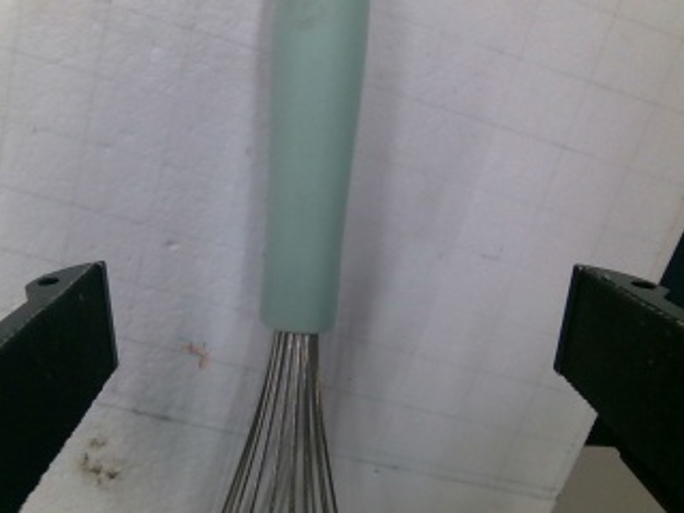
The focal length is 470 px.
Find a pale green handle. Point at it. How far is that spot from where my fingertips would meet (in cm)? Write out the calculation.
Where the fingertips would meet: pixel (328, 287), depth ≈ 11.4 cm
Pale green handle: pixel (321, 26), depth ≈ 11.4 cm
Forward = object depth − fingertip depth = 11.4 − 11.4 = 0.0 cm
Right of the fingertips ≈ -0.1 cm
Down from the fingertips ≈ -6.4 cm
Distance = √(forward² + right² + down²) = √(0.0² + (-0.1)² + (-6.4)²) = 6.4 cm
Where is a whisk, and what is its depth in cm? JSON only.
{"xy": [283, 475], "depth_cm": 16.4}
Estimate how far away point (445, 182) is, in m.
0.15
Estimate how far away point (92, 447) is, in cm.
16.0
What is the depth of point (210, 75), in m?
0.14
